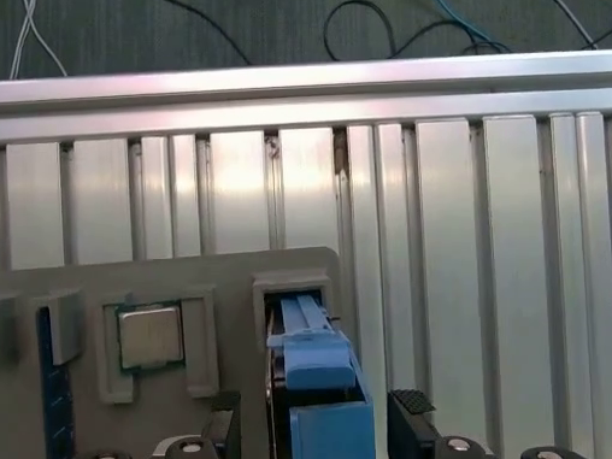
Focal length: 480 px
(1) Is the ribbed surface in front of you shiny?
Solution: Yes, the ribbed surface is shiny and reflects light.
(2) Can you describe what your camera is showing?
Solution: A grey holder with a square metal-topped chip and blue parts in its slots sits on a ribbed silver metal surface, with some cables on the dark floor beyond.
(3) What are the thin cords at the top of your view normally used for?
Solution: Carrying power or data
(4) How far back from the lens is the slatted metal table at x=481, y=233?
Solution: ~286 mm
(5) So how far away from us is the holder at x=23, y=292 in this picture?
Solution: ~260 mm
